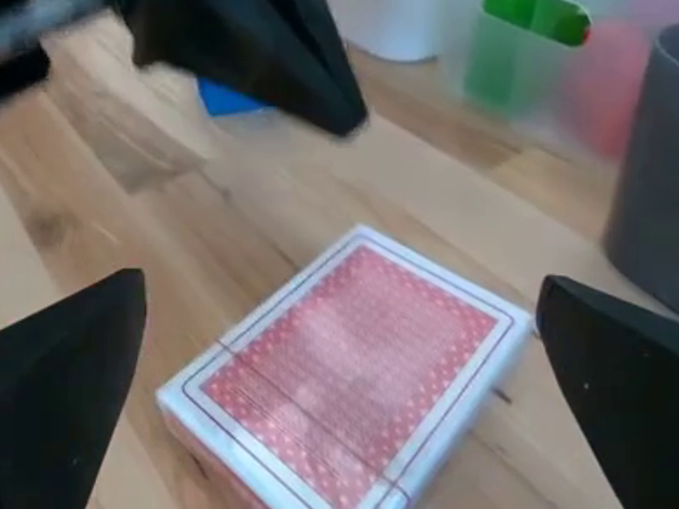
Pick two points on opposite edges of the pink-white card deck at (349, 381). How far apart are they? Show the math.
Real size ≈ 6.7 cm
Edge pixels: (253, 312), (448, 452)
Apparent size = √((448 − 253)² + (452 − 312)²) = 240 px
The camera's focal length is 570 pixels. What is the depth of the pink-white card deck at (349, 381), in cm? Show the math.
Depth = focal length × real size ÷ apparent size = 570 × 6.7 ÷ 240 = 15.9 cm
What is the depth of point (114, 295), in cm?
9.3
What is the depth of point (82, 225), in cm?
23.4
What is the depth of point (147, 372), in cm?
17.9
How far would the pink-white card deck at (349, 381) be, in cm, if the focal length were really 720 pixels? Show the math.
Depth = focal length × real size ÷ apparent size = 720 × 6.7 ÷ 240 = 20.1 cm
